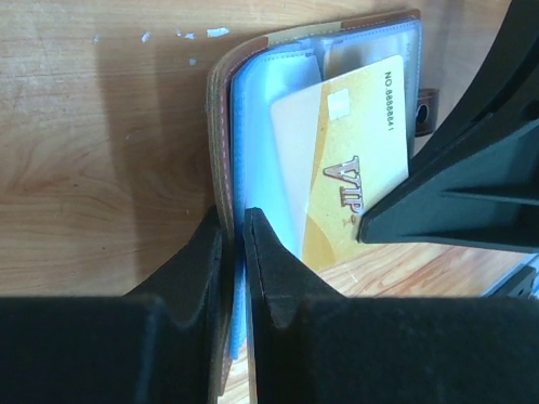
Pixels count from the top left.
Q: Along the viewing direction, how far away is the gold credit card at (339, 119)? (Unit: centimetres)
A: 17.6
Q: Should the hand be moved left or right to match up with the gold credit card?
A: right
